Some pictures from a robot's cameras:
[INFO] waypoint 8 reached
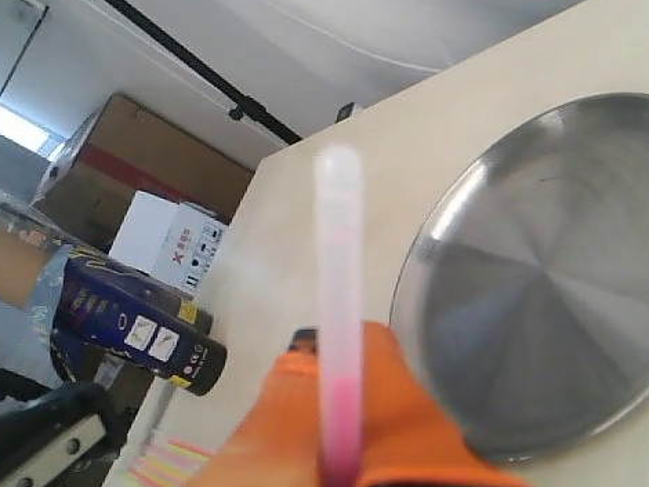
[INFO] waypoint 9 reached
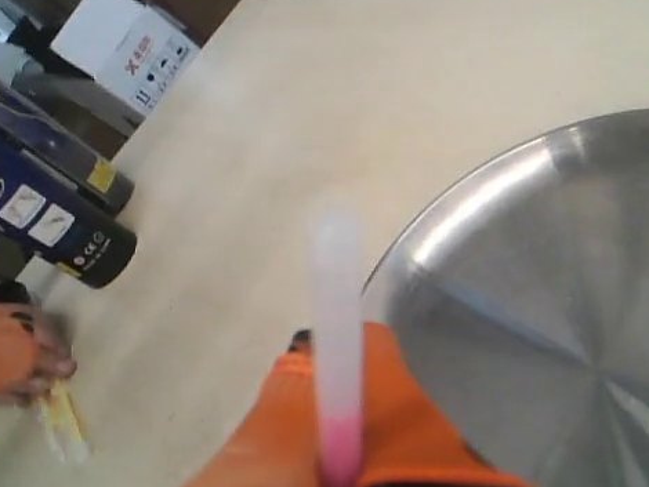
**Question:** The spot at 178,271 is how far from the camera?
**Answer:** about 59.3 centimeters

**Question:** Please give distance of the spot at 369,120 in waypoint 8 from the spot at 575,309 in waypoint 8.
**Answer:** about 49.1 centimeters

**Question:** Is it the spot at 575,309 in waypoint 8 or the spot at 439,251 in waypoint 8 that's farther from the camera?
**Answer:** the spot at 439,251 in waypoint 8

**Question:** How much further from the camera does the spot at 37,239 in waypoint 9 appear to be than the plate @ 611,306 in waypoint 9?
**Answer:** about 30.8 centimeters

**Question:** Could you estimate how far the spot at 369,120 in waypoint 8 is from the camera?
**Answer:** about 86.4 centimeters

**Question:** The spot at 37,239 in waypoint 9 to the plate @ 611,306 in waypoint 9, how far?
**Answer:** about 49.4 centimeters

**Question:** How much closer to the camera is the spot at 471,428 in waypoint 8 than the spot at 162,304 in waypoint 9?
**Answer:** 13.6 centimeters

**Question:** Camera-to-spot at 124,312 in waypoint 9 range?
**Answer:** about 61.2 centimeters

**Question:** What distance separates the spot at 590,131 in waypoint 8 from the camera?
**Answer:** about 49.2 centimeters

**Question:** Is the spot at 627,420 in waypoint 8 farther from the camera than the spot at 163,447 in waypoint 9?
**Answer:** no

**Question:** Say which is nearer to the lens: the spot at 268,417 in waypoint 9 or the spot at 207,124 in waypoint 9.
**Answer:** the spot at 268,417 in waypoint 9

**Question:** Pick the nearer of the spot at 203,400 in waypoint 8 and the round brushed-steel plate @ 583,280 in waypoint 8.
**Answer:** the round brushed-steel plate @ 583,280 in waypoint 8

